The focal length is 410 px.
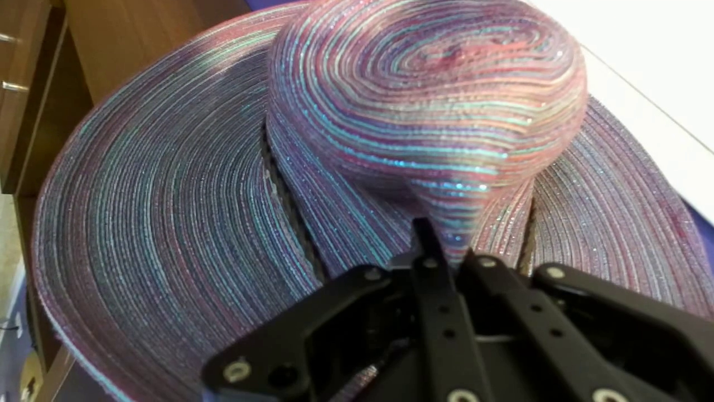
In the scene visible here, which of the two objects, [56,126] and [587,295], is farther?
[56,126]

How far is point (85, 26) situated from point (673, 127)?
2.374 ft

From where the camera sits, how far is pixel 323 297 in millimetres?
110

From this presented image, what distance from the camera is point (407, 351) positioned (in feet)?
0.307

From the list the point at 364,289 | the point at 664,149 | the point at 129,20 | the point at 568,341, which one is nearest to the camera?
the point at 568,341

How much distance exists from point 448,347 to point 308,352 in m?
0.032

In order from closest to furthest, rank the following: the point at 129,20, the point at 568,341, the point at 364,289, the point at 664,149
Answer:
the point at 568,341
the point at 364,289
the point at 664,149
the point at 129,20

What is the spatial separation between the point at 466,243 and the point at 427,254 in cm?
1.7

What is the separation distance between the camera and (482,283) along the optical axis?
11.9 centimetres

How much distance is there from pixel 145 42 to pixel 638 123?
0.641 metres

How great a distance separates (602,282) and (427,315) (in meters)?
0.056

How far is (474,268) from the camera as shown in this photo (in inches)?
5.04

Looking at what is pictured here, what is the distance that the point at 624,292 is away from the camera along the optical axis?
111 mm

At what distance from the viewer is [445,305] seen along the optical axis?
0.327ft

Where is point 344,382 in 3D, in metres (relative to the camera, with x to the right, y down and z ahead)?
(-0.004, 0.049, 0.112)

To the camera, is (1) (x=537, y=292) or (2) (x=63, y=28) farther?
(2) (x=63, y=28)

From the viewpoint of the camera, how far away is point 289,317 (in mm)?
103

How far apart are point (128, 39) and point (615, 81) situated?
2.060 feet

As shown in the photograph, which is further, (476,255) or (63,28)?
(63,28)

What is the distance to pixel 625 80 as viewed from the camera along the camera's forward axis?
46.6 cm

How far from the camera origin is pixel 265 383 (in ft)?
0.276

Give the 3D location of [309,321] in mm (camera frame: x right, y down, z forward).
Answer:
(-12, 29, 101)

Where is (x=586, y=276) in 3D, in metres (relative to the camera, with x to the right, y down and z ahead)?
(0.067, 0.021, 0.120)
